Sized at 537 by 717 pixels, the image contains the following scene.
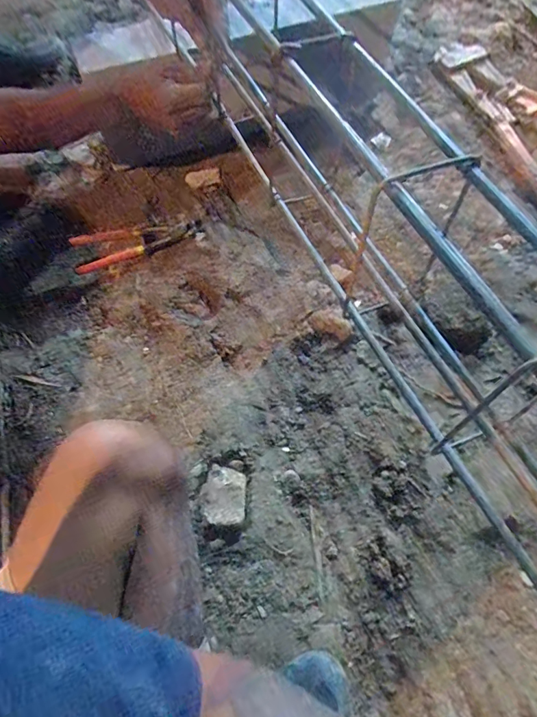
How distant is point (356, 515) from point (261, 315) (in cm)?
35.2

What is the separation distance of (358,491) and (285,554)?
0.132 m

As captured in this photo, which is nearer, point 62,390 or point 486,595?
point 486,595

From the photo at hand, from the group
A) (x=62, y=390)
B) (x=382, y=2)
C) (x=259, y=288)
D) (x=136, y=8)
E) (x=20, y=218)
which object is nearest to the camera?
(x=62, y=390)

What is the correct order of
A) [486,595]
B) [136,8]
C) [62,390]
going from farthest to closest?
[136,8]
[62,390]
[486,595]

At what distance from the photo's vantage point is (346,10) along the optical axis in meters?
0.830

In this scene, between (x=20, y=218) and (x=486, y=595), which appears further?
(x=20, y=218)

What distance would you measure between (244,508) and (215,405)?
0.160m

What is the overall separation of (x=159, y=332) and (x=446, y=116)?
0.834 metres

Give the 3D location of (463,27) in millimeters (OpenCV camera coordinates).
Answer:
(540, -917, 1242)

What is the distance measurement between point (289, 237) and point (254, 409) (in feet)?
1.216

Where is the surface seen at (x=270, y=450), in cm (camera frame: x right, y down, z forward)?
(0.3, 13.4, 65.8)

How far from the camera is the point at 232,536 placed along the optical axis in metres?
0.584

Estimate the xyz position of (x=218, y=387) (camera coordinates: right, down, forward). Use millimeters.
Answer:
(-78, 45, 700)

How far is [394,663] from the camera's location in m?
0.540

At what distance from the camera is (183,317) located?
0.757m

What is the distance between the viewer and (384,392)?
706 millimetres

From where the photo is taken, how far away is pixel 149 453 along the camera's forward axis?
0.409 metres

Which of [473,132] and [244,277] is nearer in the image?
[244,277]

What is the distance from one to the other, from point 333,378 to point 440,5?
4.172 feet

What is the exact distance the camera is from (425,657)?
53.5cm

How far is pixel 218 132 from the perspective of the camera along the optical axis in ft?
2.937

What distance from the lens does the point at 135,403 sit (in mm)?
693
